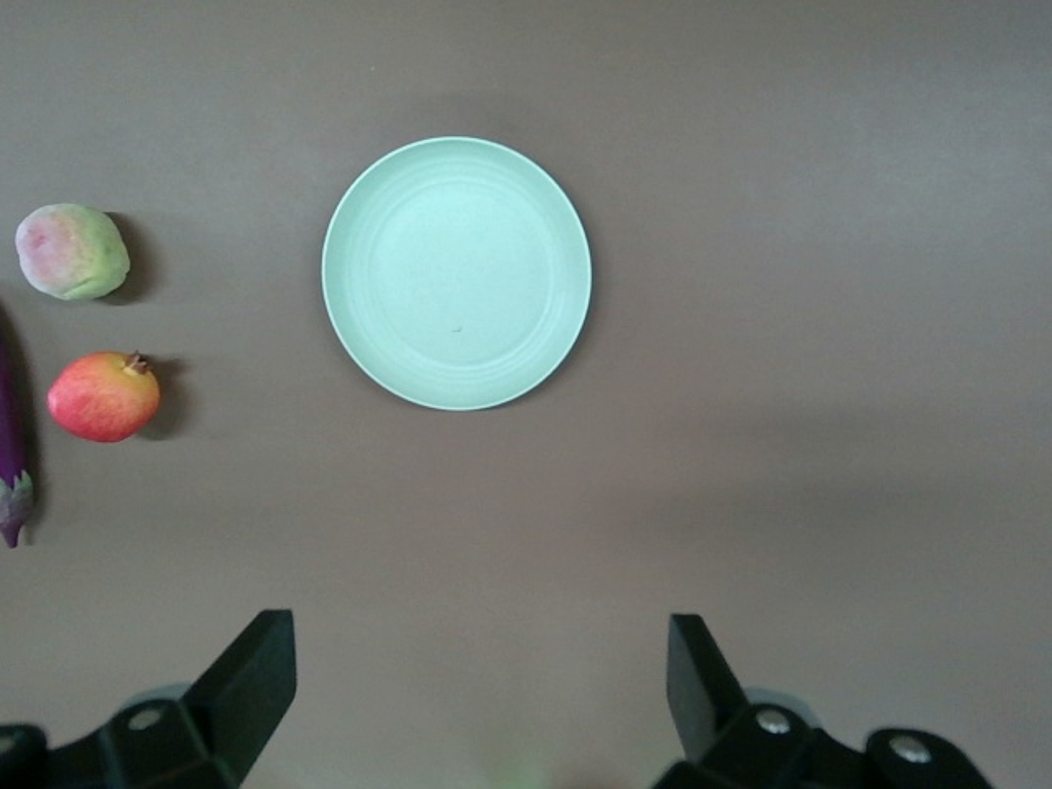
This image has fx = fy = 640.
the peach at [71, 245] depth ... 499 millimetres
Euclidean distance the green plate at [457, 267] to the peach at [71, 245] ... 306 millimetres
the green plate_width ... 227 millimetres
